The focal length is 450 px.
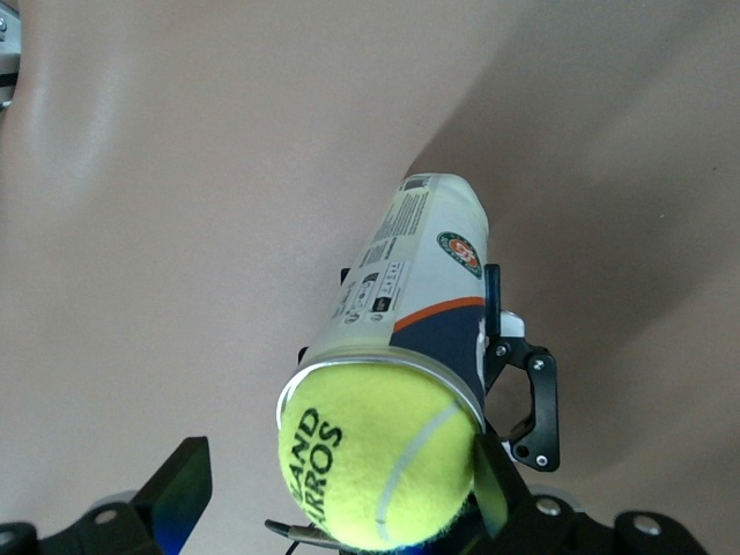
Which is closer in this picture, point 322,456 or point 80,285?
point 322,456

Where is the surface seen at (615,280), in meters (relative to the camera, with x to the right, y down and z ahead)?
(0.175, 0.001, 0.320)

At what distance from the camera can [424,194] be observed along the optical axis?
0.252 metres

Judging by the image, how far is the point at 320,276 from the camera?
37.1cm

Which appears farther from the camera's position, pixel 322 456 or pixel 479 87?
pixel 479 87

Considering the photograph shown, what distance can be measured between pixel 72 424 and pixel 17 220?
0.289 metres

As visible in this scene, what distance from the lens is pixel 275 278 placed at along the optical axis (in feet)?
1.252

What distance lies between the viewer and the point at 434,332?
0.152m

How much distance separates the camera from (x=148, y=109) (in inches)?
12.98

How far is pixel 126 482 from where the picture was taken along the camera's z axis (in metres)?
0.603

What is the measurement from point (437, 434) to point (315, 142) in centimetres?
24.1

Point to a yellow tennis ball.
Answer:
(377, 468)

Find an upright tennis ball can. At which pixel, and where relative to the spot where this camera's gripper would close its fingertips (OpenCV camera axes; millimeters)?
(406, 278), offset (24, -60, 13)

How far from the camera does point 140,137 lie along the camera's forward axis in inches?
13.49

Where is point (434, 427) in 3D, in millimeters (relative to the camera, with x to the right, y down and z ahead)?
(18, 44, 133)

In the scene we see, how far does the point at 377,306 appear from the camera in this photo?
0.163 metres

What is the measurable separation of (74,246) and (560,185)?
421 mm

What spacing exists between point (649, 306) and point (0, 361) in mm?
686

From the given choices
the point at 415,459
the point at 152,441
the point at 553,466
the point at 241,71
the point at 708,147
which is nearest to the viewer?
the point at 415,459
